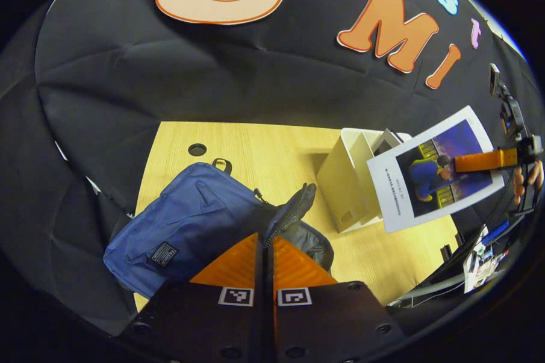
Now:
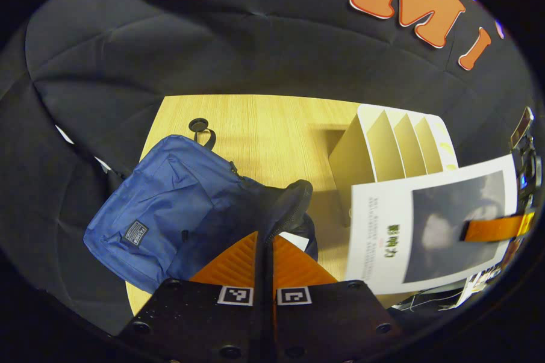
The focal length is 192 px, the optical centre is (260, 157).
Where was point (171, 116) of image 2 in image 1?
[169, 141]
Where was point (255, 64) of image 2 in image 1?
[251, 94]
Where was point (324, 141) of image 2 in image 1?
[311, 164]
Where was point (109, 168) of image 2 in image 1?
[99, 190]
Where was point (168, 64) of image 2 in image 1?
[172, 90]
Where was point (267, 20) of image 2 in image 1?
[267, 56]
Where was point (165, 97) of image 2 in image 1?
[161, 123]
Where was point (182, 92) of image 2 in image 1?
[179, 118]
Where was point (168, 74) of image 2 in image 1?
[169, 100]
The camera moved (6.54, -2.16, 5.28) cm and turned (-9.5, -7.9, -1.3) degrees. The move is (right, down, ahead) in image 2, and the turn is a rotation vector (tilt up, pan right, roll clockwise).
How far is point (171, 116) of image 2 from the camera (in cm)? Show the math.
Same point in image 1: (169, 141)
Lens distortion: too large to triangulate
Depth ≈ 54.6 cm
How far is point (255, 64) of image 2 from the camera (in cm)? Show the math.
Same point in image 1: (251, 94)
Lens distortion: too large to triangulate
Depth ≈ 46.2 cm
